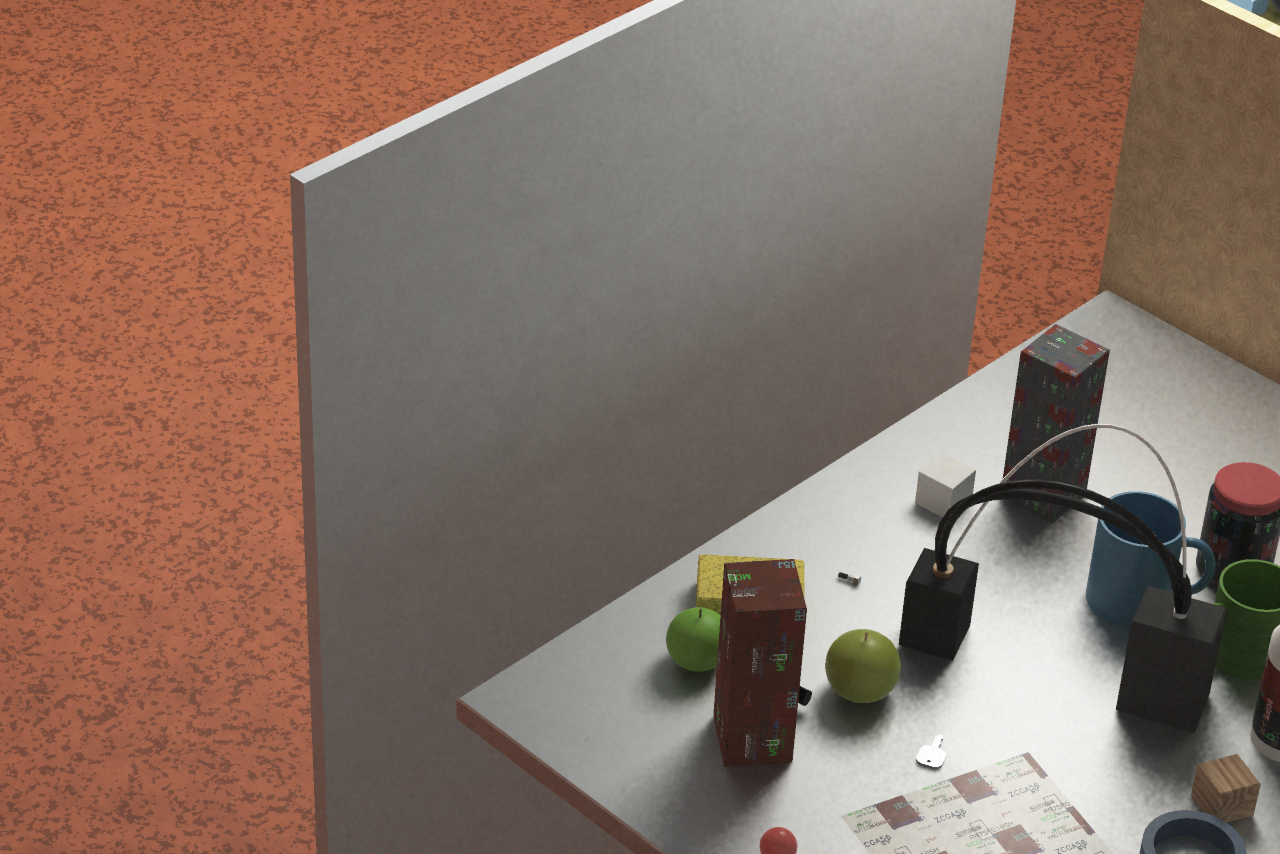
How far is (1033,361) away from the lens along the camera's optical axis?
317.7 cm

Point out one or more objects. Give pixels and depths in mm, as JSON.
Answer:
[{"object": "box", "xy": [1053, 409], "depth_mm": 3191}, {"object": "block", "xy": [944, 484], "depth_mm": 3247}]

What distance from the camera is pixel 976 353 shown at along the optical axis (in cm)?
473.5

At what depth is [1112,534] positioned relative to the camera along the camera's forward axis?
3.09 meters

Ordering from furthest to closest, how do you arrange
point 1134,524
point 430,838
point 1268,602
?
point 430,838 → point 1268,602 → point 1134,524

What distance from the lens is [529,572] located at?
3.38m

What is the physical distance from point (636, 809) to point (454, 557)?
0.46m

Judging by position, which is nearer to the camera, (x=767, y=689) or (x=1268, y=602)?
(x=767, y=689)

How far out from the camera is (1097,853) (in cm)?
289.1

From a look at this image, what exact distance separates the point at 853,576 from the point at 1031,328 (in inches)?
66.41

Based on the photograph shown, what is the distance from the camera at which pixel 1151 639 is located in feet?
9.76

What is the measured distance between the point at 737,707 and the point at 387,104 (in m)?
2.51

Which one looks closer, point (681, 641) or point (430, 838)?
point (681, 641)

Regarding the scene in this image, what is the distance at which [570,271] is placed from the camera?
3.17 m

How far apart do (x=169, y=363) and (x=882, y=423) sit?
1324 mm

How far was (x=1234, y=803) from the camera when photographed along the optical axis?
291.5cm

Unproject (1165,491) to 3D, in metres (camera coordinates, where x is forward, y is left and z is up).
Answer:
(3.322, -0.569, -0.070)

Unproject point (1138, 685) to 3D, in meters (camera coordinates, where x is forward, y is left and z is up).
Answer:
(3.016, -0.490, -0.254)
